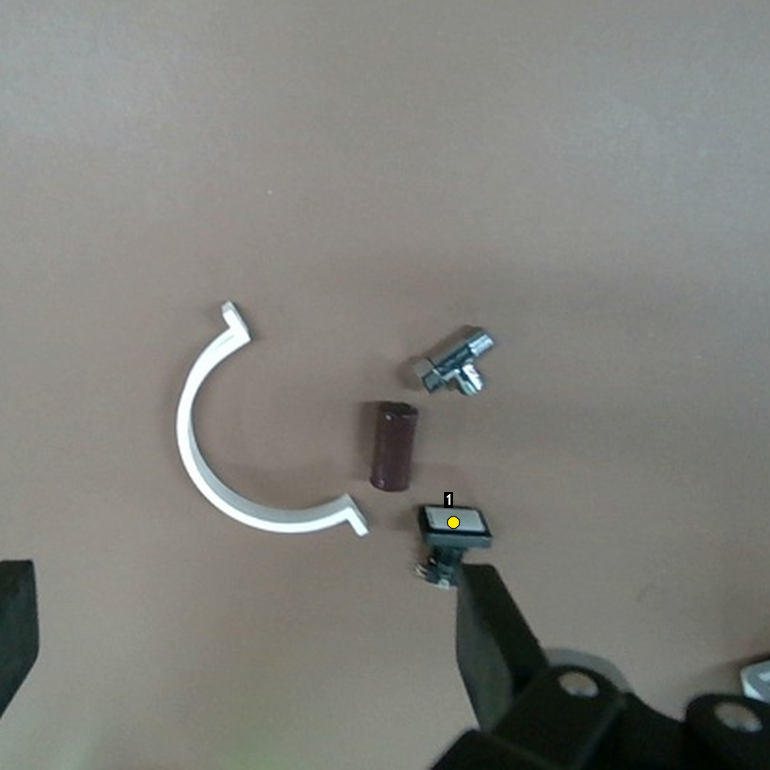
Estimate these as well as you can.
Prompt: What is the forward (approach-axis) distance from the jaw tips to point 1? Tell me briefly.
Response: The axial distance from the jaws to point 1 is 36.7 cm.

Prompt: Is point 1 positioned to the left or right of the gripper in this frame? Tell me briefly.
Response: To grasp point 1, the jaws have to slide right.

